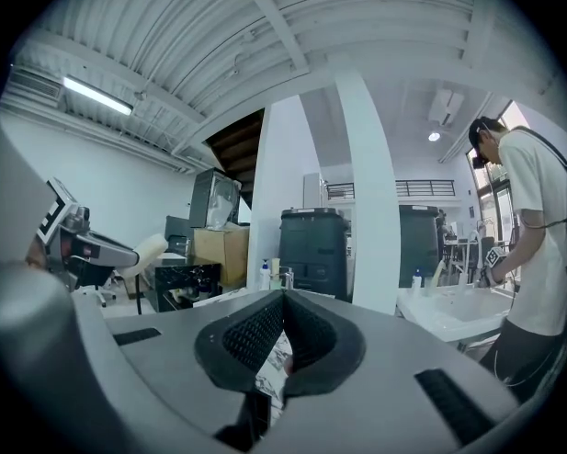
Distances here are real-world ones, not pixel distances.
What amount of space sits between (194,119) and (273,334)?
2.724m

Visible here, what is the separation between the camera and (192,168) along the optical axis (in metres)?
2.978

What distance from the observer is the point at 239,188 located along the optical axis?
2226 mm

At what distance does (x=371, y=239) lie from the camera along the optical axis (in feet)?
1.980

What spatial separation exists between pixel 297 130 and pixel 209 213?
6.590ft

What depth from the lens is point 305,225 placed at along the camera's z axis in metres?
1.103

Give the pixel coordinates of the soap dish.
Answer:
(150,247)

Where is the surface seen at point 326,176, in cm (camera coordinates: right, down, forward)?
(191.4, -221.6, 578.7)

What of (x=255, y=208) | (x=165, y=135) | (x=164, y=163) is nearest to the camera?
(x=255, y=208)

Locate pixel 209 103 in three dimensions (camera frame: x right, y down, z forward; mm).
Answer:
(-1133, -1873, 1524)

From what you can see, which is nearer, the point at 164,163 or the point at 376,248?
the point at 376,248

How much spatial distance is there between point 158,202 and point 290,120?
3.480 metres

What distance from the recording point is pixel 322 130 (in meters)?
3.813

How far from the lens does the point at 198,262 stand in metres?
0.976

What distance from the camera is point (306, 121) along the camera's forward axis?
109.33 inches

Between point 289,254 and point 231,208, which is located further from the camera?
point 231,208

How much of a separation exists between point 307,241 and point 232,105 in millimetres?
1935

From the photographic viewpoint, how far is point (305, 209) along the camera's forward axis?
1061 mm
